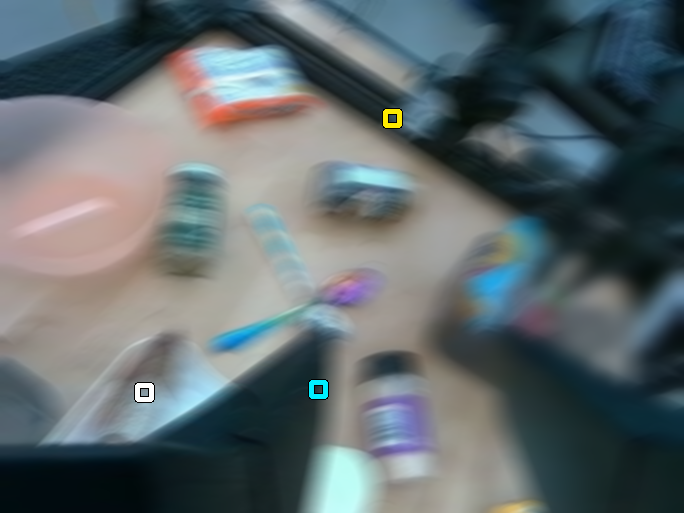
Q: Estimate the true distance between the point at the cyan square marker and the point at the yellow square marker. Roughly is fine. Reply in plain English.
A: Around 62 centimetres, point to point.
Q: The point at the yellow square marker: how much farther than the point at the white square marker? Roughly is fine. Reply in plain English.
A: Looks like 37 centimetres.
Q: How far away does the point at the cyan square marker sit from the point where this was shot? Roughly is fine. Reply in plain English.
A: Around 9 centimetres.
